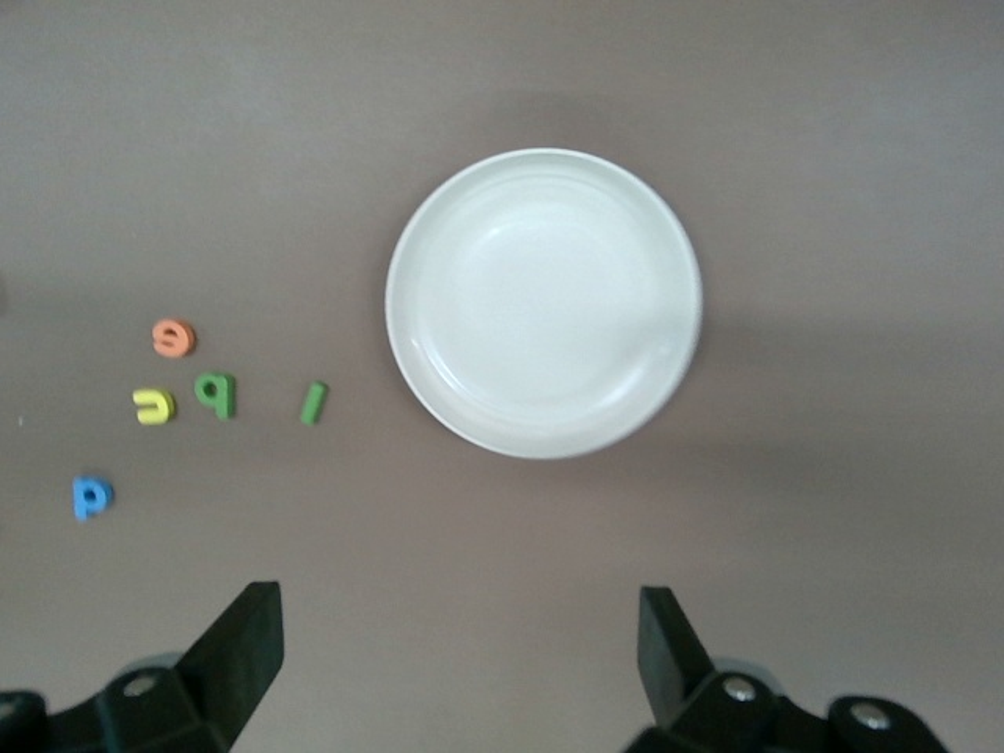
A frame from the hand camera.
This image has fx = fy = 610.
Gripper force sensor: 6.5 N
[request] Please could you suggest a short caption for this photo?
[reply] Plate and colourful letters before a gripper
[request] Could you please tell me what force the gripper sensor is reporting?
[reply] The gripper force sensor reads 6.5 N.
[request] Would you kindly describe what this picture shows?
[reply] A white plate and five small colourful letter-shaped pieces lie on a plain greyish-brown surface, with two black gripper fingers at the bottom edge.
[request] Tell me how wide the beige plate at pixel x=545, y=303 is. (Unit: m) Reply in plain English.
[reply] 0.199 m wide.
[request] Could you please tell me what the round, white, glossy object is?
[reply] A white plate
